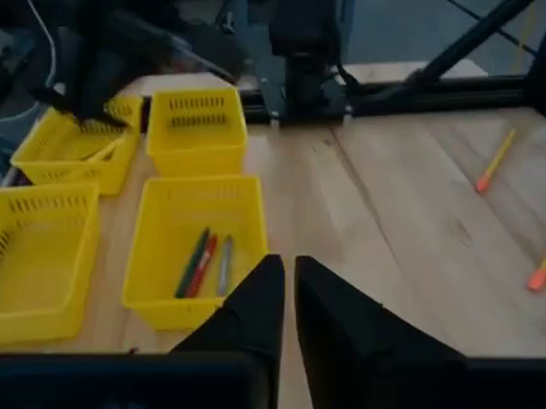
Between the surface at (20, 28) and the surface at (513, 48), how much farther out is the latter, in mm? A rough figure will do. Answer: by 962 millimetres
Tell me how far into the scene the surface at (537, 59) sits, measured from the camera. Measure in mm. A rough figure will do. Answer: It's 619 millimetres away.
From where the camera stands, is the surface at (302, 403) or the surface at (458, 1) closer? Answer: The surface at (302, 403) is closest.
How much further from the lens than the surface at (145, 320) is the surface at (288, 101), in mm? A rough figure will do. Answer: Depth difference is 270 millimetres.
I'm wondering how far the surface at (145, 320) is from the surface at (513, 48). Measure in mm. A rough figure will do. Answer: Around 3452 millimetres, point to point.
